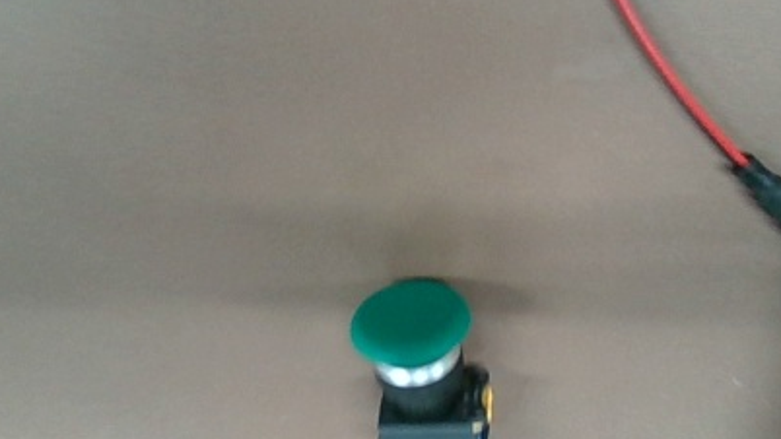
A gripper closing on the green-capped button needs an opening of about 37 mm.
